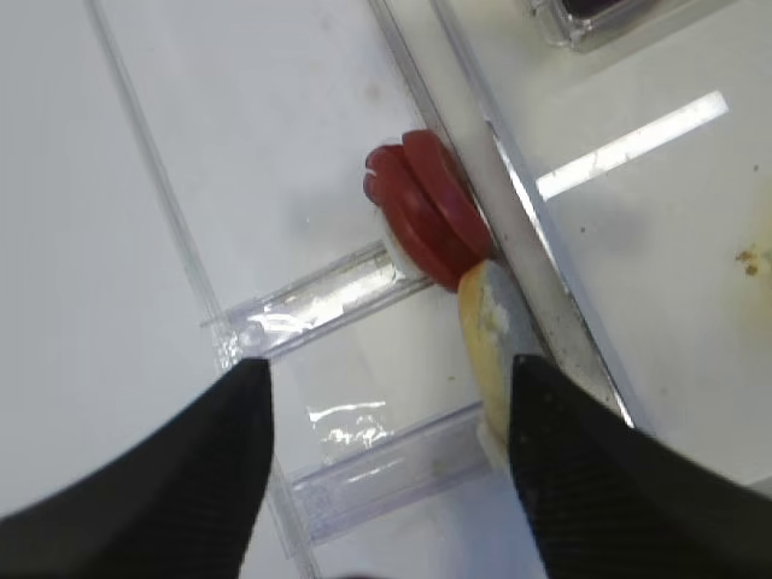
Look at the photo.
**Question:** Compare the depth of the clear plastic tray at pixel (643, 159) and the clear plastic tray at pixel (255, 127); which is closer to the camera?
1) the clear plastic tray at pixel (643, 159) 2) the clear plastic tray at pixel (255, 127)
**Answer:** 1

